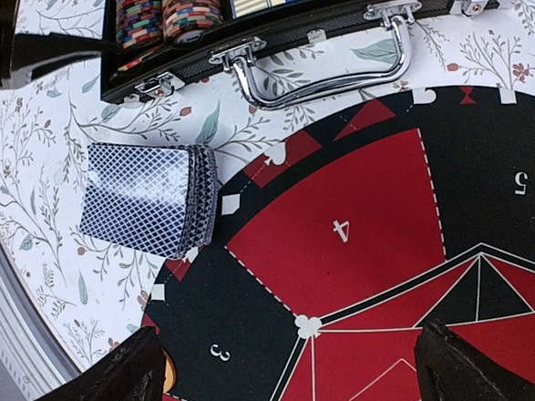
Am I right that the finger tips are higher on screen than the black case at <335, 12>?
no
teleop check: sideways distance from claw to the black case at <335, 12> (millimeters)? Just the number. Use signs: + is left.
-27
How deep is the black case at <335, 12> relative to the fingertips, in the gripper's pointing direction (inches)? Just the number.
4.6
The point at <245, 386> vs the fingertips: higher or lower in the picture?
lower
